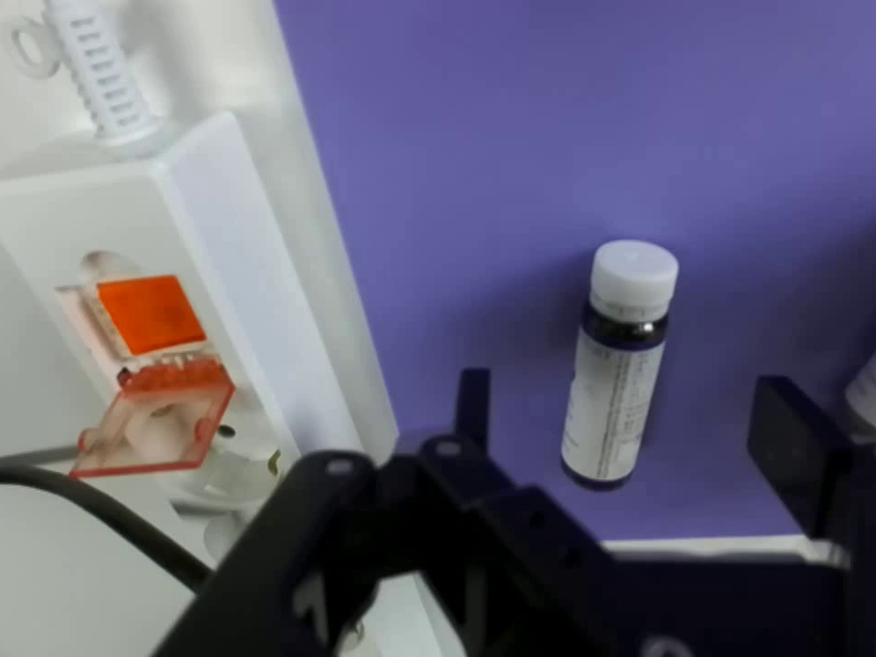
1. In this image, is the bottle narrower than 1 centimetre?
No.
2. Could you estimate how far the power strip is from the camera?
17.4 centimetres.
